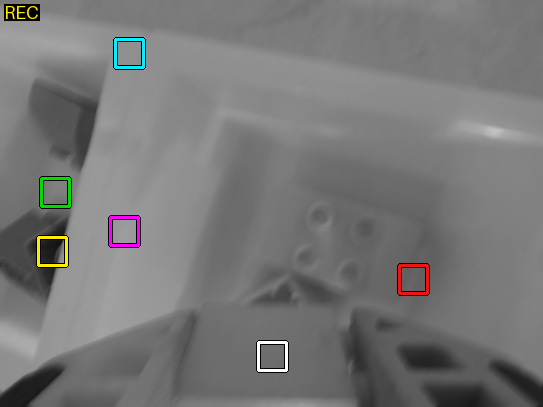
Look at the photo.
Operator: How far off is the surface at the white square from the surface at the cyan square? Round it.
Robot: approx 9 centimetres
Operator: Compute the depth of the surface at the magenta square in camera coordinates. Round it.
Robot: Approximately 10 centimetres.
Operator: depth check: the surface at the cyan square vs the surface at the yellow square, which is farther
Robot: The surface at the yellow square sits farther back.
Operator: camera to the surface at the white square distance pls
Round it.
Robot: 8 centimetres from the camera.
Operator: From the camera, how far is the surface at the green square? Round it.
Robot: 19 centimetres, roughly.
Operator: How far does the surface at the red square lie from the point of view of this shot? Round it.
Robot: Its depth is about 15 centimetres.
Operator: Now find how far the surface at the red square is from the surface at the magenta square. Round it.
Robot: Estimated: 12 centimetres.
